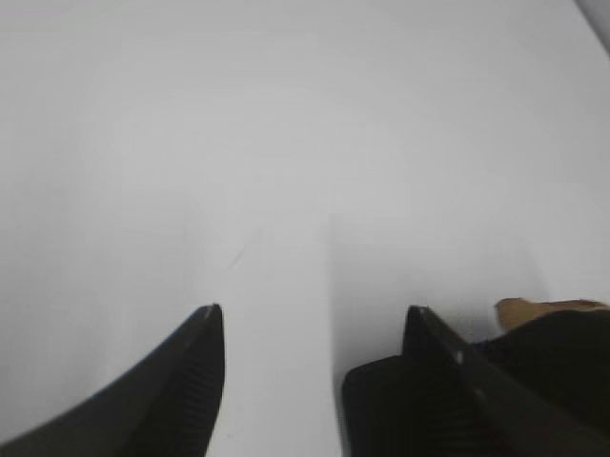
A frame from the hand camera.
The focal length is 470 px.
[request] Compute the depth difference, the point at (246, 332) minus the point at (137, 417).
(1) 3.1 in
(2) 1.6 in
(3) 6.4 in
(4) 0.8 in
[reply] 3
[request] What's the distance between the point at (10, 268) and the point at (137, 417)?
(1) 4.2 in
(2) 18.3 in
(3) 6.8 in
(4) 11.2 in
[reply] 3
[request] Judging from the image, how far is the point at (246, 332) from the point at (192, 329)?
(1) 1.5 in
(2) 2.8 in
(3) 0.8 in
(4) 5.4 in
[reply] 4
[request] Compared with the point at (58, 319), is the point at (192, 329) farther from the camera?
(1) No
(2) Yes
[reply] 1
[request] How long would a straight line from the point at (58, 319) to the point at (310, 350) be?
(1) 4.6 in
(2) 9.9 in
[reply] 1
